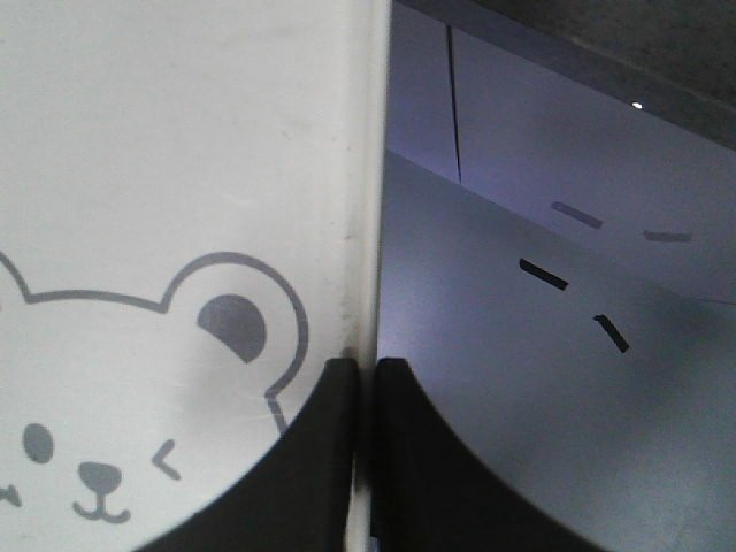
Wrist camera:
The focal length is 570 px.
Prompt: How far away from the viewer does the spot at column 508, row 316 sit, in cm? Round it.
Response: Somewhere near 107 cm.

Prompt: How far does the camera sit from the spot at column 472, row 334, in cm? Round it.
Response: Close to 108 cm.

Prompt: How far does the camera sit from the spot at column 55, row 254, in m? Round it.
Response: About 0.15 m.

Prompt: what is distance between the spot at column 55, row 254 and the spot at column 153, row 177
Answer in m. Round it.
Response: 0.03 m or so.

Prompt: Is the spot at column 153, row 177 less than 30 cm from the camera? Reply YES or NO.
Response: YES

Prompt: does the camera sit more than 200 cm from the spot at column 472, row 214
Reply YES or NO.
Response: NO

